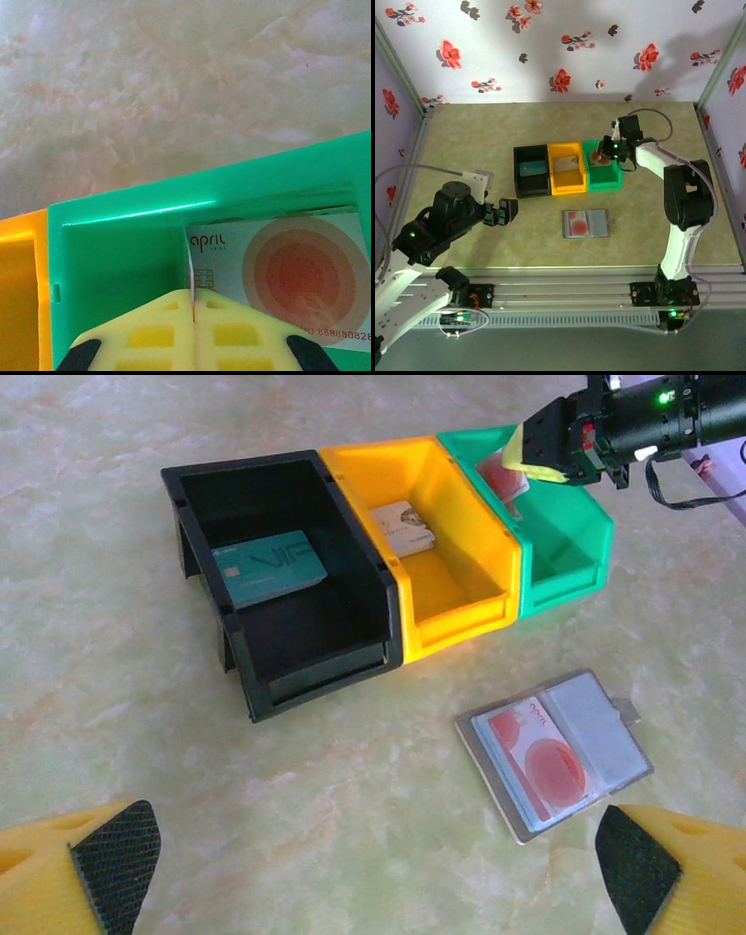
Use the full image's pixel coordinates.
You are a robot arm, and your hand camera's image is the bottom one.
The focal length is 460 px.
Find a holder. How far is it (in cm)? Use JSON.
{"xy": [602, 730], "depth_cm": 39.2}
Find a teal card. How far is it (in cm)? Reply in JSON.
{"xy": [268, 568], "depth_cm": 37.9}
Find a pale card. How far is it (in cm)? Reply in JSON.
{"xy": [405, 529], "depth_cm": 43.8}
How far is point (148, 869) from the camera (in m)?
0.090
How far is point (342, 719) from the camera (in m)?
0.346
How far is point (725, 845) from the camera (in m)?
0.070
